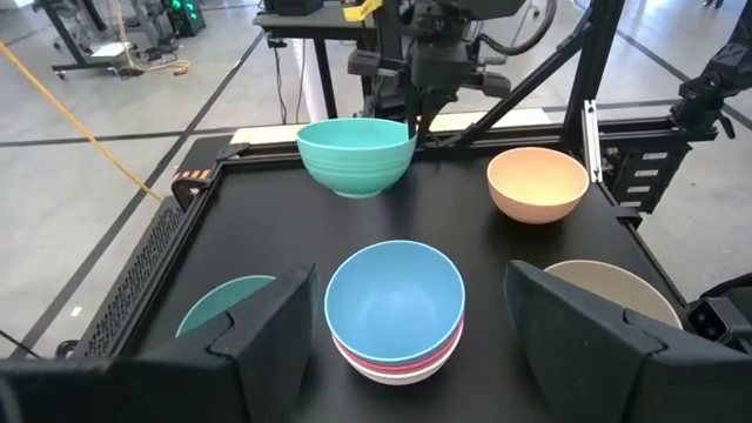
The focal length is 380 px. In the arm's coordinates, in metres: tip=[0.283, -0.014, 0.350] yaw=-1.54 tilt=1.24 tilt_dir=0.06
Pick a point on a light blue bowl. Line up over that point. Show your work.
Light blue bowl: at (354, 136)
Spot straight below the gripper: below the picture
Offset right in the picture ≈ -0.058 m
Offset up in the picture ≈ 0.411 m
Picture right, in the arm's axes = (cos(yaw), sin(yaw)) = (cos(-1.54), sin(-1.54)) = (0.031, -1.000)
Picture up, in the arm's axes = (-sin(yaw), cos(yaw)) = (1.000, 0.031)
Move = offset right × picture right + offset up × picture up = -0.058 × (0.031, -1.000) + 0.411 × (1.000, 0.031) = (0.409, 0.071) m
New position = tip + move = (0.283, -0.014) + (0.409, 0.071) = (0.692, 0.057) m
Length of the move = √(0.409² + 0.071²) = 0.415 m
Lined up before the move (within 0.02 m)? 0.415 ≥ 0.02, so no
